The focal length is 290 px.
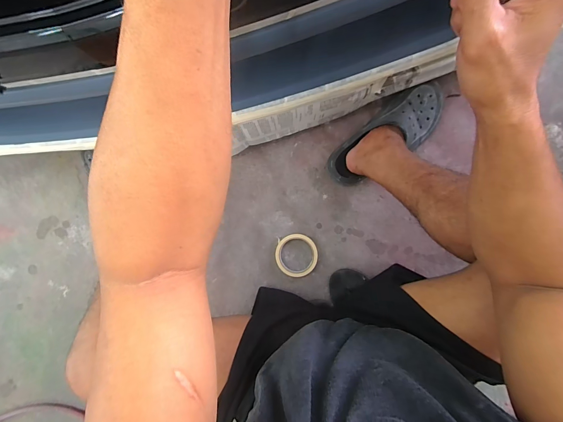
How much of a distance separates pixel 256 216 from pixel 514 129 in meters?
0.54

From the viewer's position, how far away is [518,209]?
273 millimetres

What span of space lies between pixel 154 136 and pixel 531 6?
0.834 ft

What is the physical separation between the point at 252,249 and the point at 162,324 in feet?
1.66

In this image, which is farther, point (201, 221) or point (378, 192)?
point (378, 192)

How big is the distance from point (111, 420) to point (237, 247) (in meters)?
0.54

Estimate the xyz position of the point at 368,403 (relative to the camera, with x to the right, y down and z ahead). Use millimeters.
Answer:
(80, 178, 271)

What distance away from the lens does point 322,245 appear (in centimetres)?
68.8

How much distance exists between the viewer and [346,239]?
685 mm

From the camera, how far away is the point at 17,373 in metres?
0.73

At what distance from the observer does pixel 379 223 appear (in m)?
0.69

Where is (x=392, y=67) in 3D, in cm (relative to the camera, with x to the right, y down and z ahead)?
(19.0, -24.5, 50.2)

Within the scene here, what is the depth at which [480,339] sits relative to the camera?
0.40 meters

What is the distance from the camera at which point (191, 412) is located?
184mm

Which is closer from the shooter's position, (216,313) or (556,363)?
(556,363)

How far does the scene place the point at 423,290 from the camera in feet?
1.55

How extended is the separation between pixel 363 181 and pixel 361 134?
0.11m

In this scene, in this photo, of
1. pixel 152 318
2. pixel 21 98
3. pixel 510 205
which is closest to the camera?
pixel 152 318

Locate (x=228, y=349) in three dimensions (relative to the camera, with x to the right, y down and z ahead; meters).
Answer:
(-0.088, 0.230, 0.485)

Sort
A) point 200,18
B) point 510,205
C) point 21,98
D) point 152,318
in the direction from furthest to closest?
1. point 21,98
2. point 510,205
3. point 152,318
4. point 200,18

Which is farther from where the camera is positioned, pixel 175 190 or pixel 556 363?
pixel 556 363

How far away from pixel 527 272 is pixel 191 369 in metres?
0.32

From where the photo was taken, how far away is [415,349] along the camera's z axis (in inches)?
14.04
